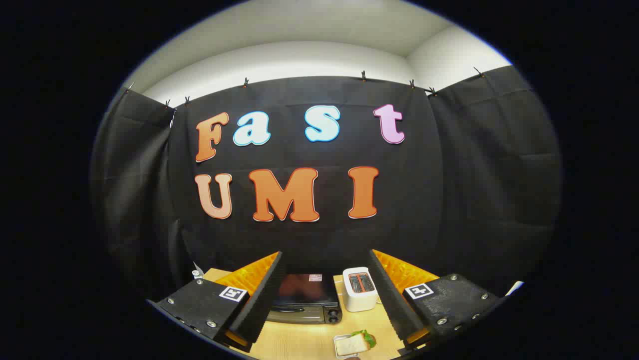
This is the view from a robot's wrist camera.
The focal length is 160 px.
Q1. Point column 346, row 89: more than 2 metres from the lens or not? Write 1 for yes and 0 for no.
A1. 0

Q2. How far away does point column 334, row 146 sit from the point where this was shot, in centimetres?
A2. around 81.9 centimetres

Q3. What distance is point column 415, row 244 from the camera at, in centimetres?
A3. around 82.1 centimetres

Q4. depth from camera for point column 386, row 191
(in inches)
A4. around 32.5 inches

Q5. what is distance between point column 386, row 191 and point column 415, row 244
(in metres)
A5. around 0.429 metres

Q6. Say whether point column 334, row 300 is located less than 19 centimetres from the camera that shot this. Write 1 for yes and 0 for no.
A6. 0

